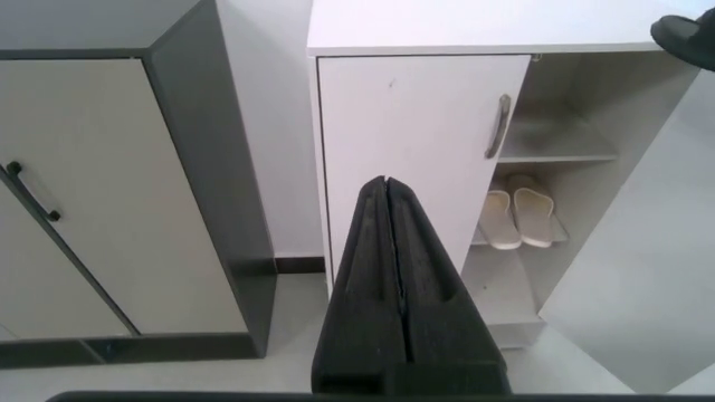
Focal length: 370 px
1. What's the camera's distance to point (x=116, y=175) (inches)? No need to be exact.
about 23 in
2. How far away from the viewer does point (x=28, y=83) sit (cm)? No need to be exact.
about 47 cm
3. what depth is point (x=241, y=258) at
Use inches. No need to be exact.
about 34 in
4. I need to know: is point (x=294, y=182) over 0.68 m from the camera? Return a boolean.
true
